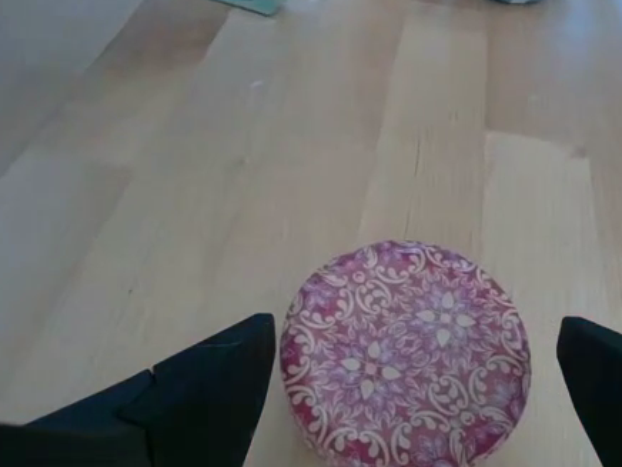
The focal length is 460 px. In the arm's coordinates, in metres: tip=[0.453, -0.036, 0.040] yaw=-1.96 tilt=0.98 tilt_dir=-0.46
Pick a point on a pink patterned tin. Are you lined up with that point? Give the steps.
Pink patterned tin: pixel (404, 357)
Going straight down, the gripper lands at: (412, 341)
Error right in the image ~ -0.002 m
Error up in the image ~ -0.004 m
Image right, in the arm's axes = (cos(yaw), sin(yaw)) = (cos(-1.96), sin(-1.96)) = (-0.379, -0.925)
Image up, in the arm's axes = (-sin(yaw), cos(yaw)) = (0.925, -0.379)
Move = error right * image right + error up * image up = -0.002 * (-0.379, -0.925) + (-0.004) * (0.925, -0.379) = (-0.003, 0.003) m
New position = tip + move = (0.453, -0.036) + (-0.003, 0.003) = (0.450, -0.033) m
Length of the move = sqrt((-0.003)**2 + 0.003**2) = 0.004 m
Lined up (within 0.02 m)? 0.004 < 0.02, so yes
